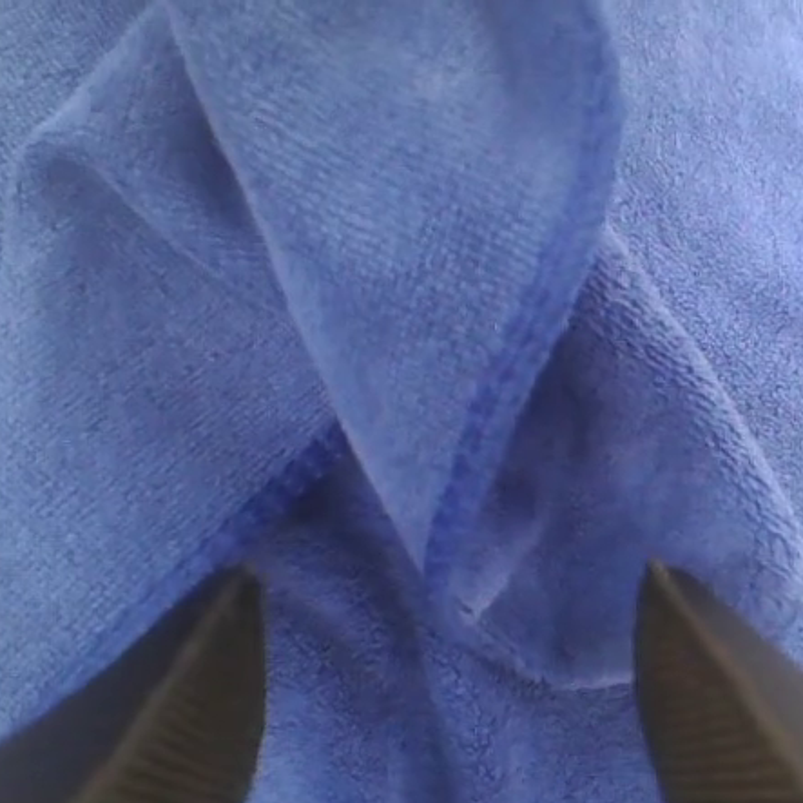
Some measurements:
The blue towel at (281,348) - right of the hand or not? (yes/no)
No

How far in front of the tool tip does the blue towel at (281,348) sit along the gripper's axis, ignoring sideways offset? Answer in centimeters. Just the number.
4.0

